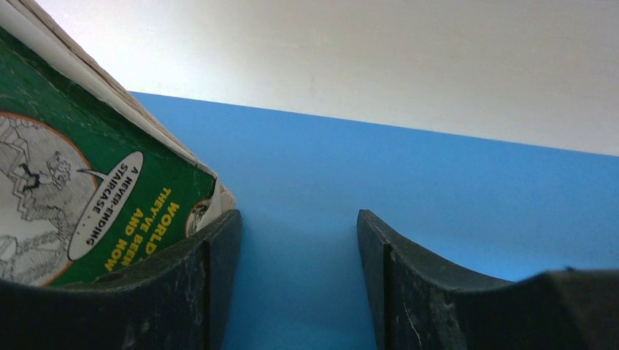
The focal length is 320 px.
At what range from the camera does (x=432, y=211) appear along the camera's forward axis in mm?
153

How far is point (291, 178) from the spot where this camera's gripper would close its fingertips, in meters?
0.025

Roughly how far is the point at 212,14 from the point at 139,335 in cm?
28.0

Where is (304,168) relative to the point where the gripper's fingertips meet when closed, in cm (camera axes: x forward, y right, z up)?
(2.0, 0.3, 2.3)

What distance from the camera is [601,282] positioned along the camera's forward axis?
0.033 metres

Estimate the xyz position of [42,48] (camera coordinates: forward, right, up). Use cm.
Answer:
(6.8, -5.9, 2.8)

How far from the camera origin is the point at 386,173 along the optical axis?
0.537 ft

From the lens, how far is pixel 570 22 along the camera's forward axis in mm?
205

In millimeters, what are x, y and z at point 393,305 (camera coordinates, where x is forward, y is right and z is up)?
(86, 22, -35)

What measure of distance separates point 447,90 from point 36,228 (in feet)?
0.812

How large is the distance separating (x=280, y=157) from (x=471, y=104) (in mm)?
157

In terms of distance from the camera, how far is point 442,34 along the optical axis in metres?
0.232

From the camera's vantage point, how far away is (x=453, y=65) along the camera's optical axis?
236mm

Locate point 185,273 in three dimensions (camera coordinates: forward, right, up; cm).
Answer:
(8.4, -3.4, -2.6)

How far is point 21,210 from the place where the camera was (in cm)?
6.8

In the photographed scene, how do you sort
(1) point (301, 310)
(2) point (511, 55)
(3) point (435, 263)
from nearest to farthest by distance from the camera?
1. (3) point (435, 263)
2. (1) point (301, 310)
3. (2) point (511, 55)

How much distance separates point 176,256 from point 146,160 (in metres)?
0.030

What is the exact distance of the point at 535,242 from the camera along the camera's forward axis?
0.468 feet

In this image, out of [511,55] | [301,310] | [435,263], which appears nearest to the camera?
[435,263]

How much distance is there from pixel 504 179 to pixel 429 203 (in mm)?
41

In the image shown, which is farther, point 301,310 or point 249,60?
point 249,60

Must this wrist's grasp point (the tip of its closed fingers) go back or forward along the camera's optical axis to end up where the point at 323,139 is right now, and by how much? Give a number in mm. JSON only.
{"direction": "forward", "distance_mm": 27}

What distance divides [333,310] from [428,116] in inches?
6.64

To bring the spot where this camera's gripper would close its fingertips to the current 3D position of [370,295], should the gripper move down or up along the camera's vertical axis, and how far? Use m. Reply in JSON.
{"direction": "down", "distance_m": 0.027}

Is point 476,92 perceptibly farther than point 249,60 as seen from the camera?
No

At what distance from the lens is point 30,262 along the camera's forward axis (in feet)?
0.230

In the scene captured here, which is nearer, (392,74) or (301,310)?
(301,310)
